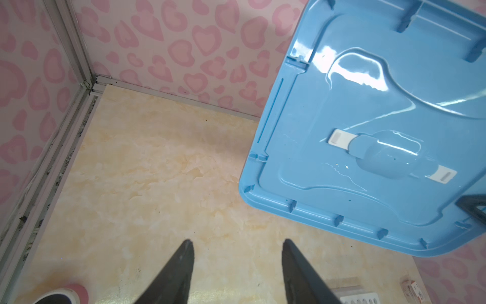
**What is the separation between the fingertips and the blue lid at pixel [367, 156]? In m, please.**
0.193

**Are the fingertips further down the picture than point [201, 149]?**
yes

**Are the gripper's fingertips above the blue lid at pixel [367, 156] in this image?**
no

